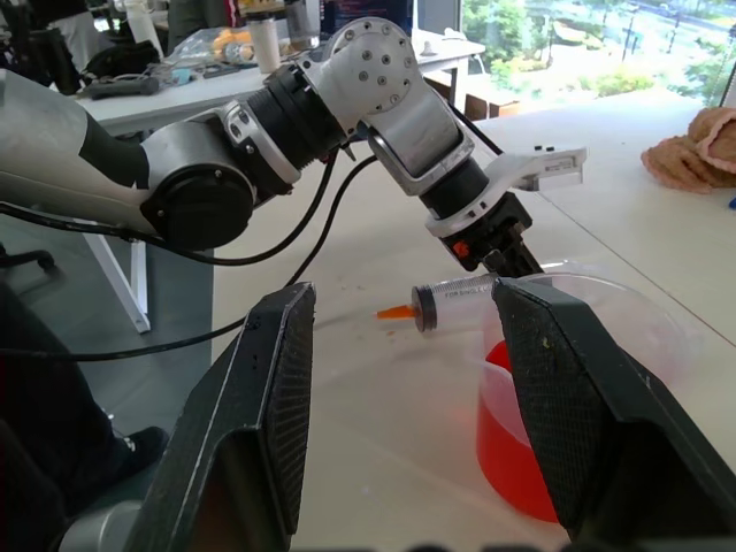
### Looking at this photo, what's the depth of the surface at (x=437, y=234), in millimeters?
It's 321 millimeters away.

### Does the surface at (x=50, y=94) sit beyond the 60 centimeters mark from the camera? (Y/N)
N.

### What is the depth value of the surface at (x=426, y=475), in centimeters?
The surface at (x=426, y=475) sits about 27.7 centimeters away.

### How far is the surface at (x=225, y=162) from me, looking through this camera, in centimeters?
That's 27.5 centimeters.

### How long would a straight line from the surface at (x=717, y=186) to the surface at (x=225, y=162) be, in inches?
Just about 21.6 inches.

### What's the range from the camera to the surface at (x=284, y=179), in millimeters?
Estimated at 298 millimeters.

